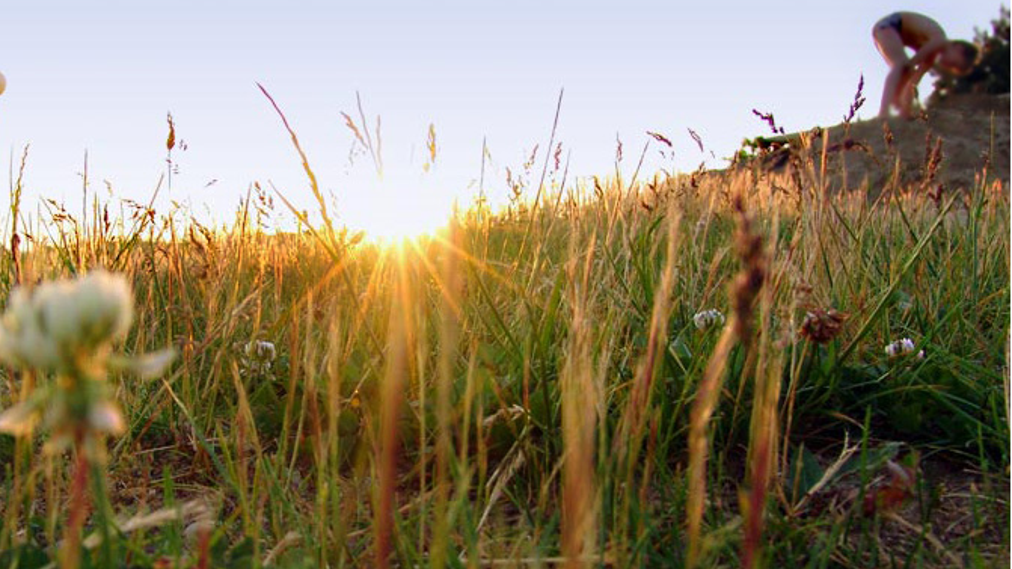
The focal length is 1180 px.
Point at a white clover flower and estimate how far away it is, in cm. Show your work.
Location: (70, 353)
Opposite edges: (55, 445), (85, 275)
Apparent size = √((85 − 55)² + (445 − 275)²) = 173 px
Real size ≈ 2.3 cm
Depth = focal length × real size / apparent size = 1180 × 2.3 / 173 = 15.7 cm
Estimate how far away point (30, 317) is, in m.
0.16
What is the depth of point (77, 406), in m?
0.15
